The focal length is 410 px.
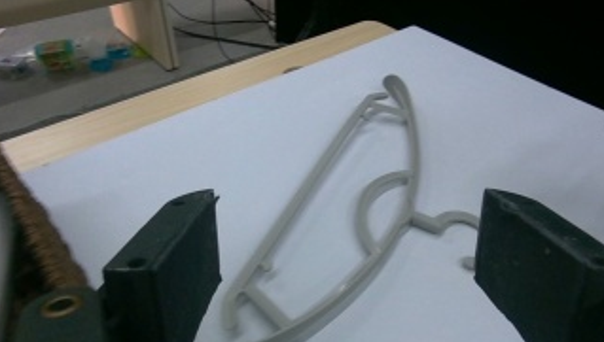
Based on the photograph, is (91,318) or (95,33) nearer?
(91,318)

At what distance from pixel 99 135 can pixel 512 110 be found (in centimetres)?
52.3

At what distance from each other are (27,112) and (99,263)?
160.6 centimetres

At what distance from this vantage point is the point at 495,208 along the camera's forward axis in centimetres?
9.3

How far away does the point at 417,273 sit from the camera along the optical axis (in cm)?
34.5

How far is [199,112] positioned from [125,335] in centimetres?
45.7

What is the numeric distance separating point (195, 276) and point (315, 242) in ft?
0.94

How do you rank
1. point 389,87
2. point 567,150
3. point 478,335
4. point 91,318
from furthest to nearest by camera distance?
point 389,87, point 567,150, point 478,335, point 91,318

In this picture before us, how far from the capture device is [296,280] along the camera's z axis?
1.096 feet

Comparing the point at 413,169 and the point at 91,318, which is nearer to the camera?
the point at 91,318

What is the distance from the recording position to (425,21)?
120.6cm

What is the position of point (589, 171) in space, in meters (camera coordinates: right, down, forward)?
(0.326, 0.000, 0.452)

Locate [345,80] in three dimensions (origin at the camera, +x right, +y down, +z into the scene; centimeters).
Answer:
(6.2, -12.7, 58.1)

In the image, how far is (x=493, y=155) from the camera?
0.47m

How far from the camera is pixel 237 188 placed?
0.41m

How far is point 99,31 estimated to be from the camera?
2144 millimetres

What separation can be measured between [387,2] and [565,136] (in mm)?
955

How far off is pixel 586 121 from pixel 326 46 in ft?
1.31

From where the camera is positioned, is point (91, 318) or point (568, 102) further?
point (568, 102)

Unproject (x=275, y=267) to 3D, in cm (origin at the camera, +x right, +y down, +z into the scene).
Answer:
(-2.2, 8.2, 34.4)

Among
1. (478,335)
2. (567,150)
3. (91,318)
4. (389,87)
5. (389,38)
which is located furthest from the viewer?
(389,38)

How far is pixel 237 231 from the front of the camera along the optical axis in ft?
1.22

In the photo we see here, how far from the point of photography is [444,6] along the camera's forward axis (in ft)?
3.71
